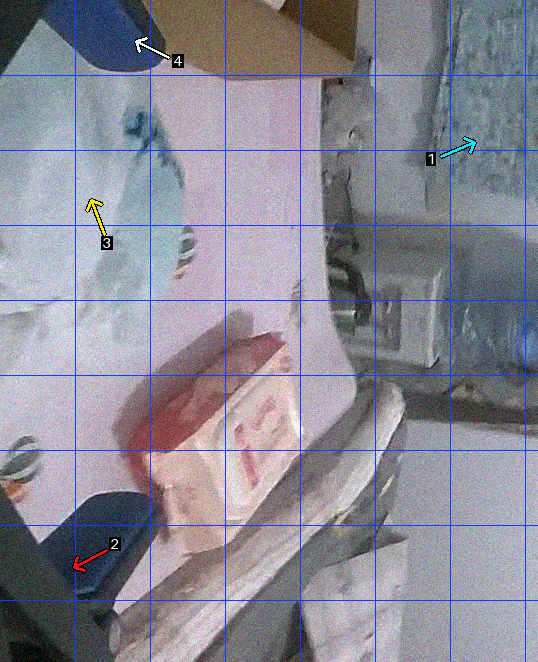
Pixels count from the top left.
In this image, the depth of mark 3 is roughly eleven inches.
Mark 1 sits sixty-eight inches from the camera.
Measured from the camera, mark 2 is four inches away.
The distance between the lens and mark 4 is four inches.
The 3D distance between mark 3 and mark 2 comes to eight inches.
